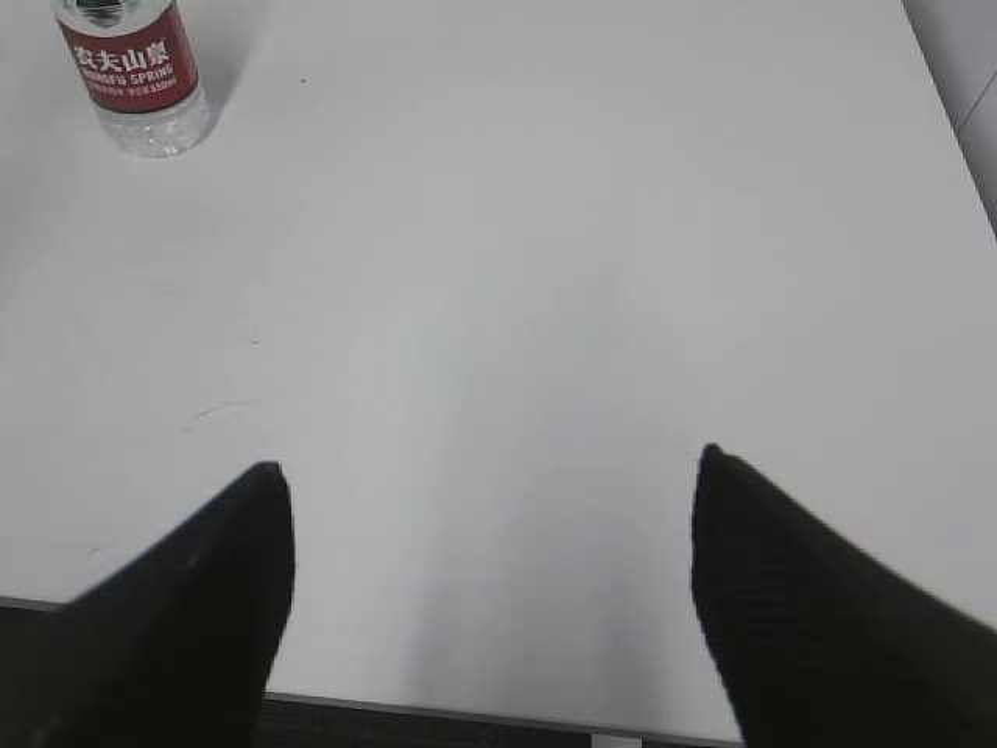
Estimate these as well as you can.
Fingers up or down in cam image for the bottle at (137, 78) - up
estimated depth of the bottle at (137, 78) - 41.0 cm
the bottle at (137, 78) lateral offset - left: 18.3 cm
